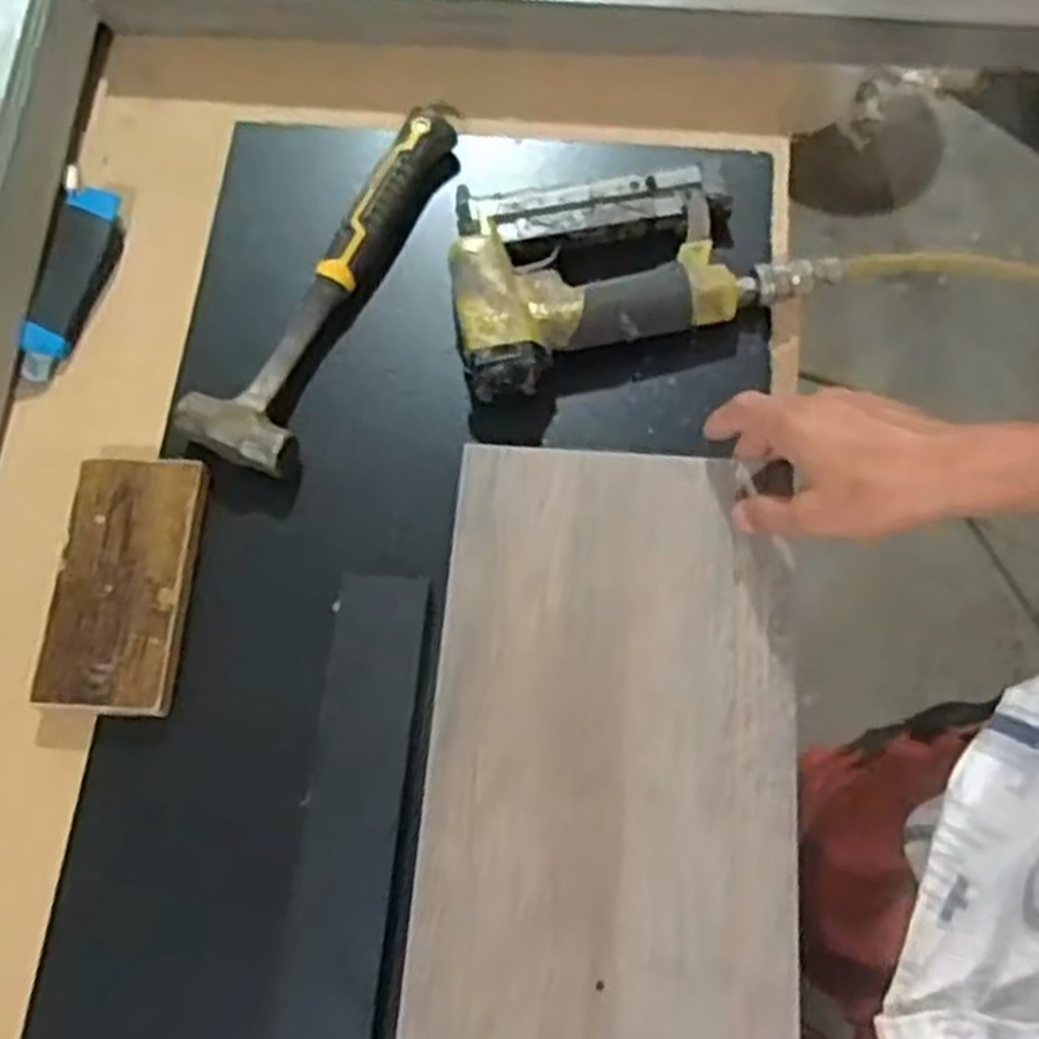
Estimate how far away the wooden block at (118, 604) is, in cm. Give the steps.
Edges: (143, 459), (97, 714)
Physical span across the view ≈ 15.0 cm
Span in pixels = √((143 − 97)² + (714 − 459)²) = 259 px
Focal length ≈ 970 px
Distance = focal length × physical span / span in pixels = 970 × 15.0 / 259 = 56.2 cm
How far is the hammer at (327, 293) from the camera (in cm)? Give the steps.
Edges: (430, 105), (225, 462)
Physical span across the view ≈ 26.2 cm
Span in pixels = √((430 − 225)² + (462 − 105)²) = 412 px
Distance = focal length × physical span / span in pixels = 970 × 26.2 / 412 = 61.7 cm
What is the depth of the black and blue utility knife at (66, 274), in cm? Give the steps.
Edges: (102, 187), (43, 384)
Physical span across the view ≈ 13.5 cm
Span in pixels = √((102 − 43)² + (384 − 187)²) = 206 px
Distance = focal length × physical span / span in pixels = 970 × 13.5 / 206 = 63.6 cm
